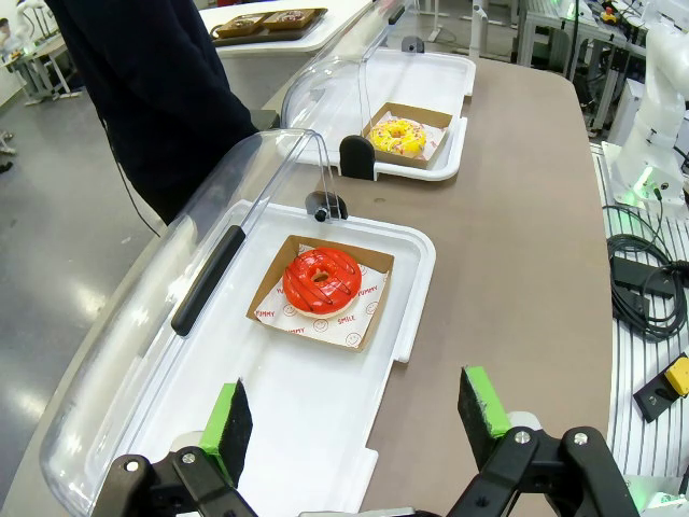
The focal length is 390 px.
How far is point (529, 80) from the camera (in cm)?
78.6
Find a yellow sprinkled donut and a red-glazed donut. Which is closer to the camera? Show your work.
Yellow sprinkled donut: pixel (401, 137), depth ≈ 61.4 cm
Red-glazed donut: pixel (321, 280), depth ≈ 45.9 cm
Depths: 45.9 < 61.4
Closer: red-glazed donut
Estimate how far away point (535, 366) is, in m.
0.400
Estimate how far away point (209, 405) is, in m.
0.401
